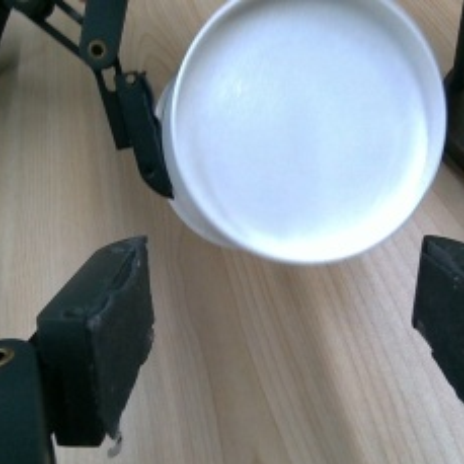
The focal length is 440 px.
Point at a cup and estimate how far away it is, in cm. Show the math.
Position in the image: (300, 106)
Opposite edges: (163, 131), (444, 131)
Size in pixels = 444 - 163 = 281 px
True size ≈ 8.4 cm
Distance = focal length · true size / size in pixels = 440 · 8.4 / 281 = 13.2 cm
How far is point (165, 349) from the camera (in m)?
0.197
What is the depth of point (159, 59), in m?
0.314
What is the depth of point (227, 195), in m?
0.131
